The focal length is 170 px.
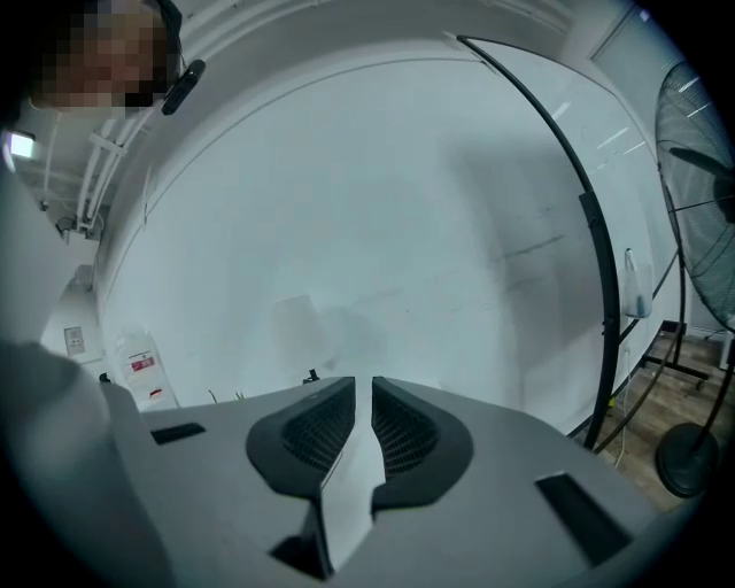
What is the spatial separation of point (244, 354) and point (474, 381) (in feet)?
2.735

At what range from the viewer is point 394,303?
495 millimetres

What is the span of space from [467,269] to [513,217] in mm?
250

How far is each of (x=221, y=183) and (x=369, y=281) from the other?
870 mm

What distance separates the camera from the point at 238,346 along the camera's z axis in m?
0.587

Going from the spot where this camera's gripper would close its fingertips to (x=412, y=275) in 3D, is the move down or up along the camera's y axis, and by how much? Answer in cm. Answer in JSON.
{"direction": "up", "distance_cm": 9.9}

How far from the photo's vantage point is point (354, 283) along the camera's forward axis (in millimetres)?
513

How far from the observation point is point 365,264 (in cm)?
50.7

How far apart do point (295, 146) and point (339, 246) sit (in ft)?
1.588

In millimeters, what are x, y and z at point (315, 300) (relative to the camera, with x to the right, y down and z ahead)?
(-157, 29, 533)

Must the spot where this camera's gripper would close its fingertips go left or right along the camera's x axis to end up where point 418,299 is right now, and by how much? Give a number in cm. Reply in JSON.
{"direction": "right", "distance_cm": 16.0}

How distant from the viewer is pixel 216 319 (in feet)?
1.991

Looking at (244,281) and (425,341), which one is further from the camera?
(244,281)

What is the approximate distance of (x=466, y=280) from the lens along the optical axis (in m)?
0.461

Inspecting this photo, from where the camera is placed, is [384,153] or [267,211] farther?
[267,211]

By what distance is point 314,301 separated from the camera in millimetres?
533

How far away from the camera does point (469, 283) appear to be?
0.460 m

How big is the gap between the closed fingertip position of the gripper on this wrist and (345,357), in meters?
0.443

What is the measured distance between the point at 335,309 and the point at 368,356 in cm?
17.4

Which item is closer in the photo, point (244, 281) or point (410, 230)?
point (410, 230)

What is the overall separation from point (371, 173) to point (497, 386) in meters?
0.807

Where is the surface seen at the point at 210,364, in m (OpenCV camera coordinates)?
(-0.732, 0.349, 0.624)

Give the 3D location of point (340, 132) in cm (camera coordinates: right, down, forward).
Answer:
(-9.3, -60.1, 51.7)

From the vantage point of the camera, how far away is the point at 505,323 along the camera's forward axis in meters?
0.440

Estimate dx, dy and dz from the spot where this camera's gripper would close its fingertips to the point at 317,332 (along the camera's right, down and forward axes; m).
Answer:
(-0.107, 0.046, 0.294)
